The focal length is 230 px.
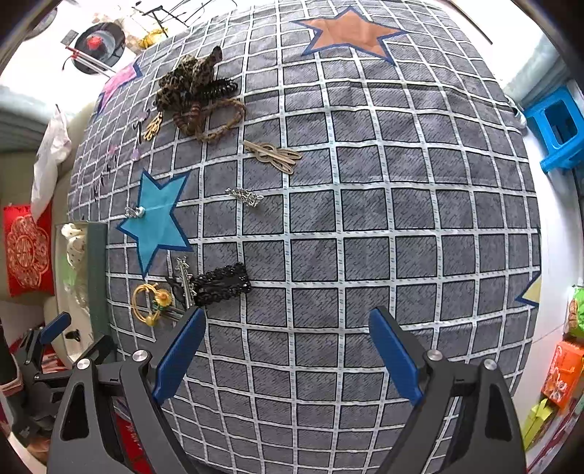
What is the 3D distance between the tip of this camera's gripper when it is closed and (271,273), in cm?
6.5

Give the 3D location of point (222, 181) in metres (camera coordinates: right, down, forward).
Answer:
(-0.061, -0.065, 0.203)

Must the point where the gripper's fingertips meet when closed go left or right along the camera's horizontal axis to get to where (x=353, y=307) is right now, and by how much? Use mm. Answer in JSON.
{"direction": "right", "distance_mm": 54}

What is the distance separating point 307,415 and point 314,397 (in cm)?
2.6

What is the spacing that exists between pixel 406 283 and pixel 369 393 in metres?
0.11

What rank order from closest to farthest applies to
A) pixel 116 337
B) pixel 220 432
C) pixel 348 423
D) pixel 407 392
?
pixel 407 392 → pixel 348 423 → pixel 220 432 → pixel 116 337

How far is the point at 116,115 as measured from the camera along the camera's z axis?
268 millimetres

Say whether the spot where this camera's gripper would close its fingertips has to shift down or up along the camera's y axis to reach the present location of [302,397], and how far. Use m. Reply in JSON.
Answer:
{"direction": "down", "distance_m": 0.107}

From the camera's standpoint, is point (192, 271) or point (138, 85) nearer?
point (192, 271)

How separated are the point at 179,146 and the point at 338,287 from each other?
0.744 feet

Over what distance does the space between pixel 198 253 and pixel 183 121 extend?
15.9cm

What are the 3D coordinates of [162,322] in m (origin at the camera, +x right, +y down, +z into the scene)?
(-0.141, 0.084, 0.220)

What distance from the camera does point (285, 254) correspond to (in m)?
0.19

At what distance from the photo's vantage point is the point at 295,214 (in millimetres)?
185

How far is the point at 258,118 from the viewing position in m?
0.20

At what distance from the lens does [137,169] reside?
0.24 meters

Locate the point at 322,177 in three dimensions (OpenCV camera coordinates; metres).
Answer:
(0.031, -0.060, 0.180)

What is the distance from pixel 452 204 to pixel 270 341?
0.20 metres

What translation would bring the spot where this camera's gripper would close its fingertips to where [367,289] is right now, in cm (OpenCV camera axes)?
(6.4, -0.4, 4.1)

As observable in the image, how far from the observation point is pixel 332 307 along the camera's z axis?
177 mm

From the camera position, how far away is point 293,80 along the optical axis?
188 millimetres

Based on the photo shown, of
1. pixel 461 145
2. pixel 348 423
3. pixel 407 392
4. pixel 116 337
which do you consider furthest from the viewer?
pixel 116 337

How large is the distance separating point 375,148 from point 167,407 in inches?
15.65

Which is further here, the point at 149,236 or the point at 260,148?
the point at 149,236

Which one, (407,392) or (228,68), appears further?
(228,68)

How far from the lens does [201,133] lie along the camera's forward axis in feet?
0.69

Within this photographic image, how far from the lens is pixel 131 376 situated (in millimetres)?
56
